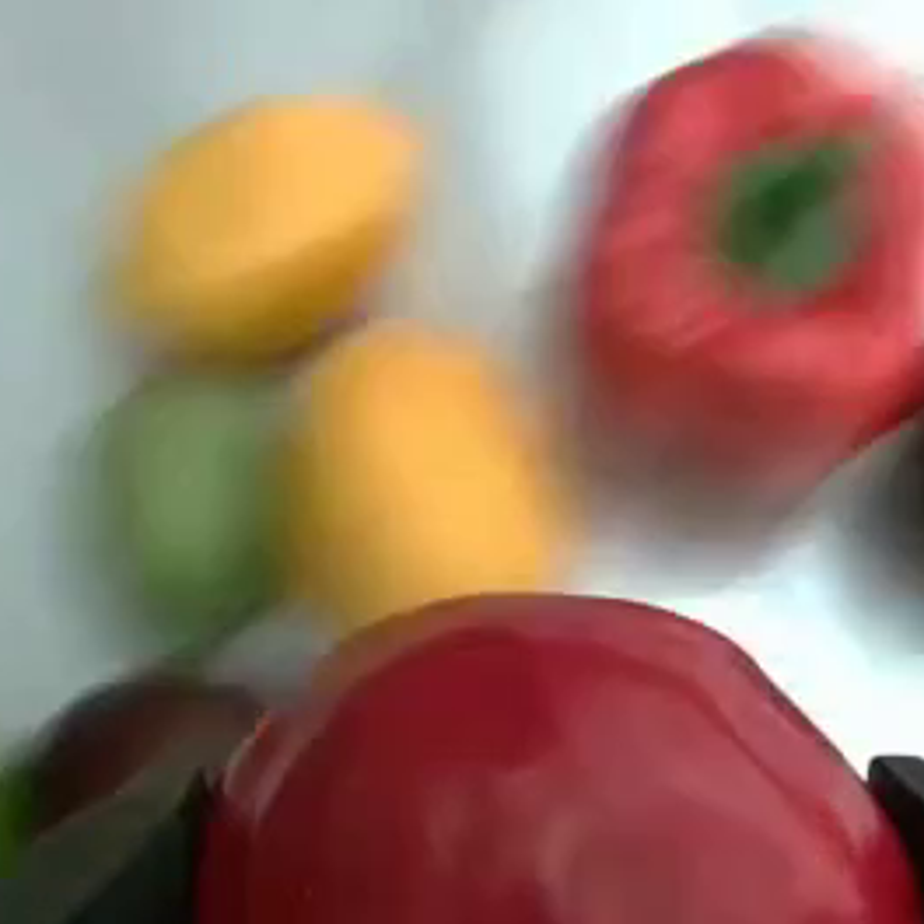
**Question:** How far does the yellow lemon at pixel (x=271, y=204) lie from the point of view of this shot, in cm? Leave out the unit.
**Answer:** 22.9

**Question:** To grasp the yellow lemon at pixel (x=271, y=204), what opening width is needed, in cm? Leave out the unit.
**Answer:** 5.6

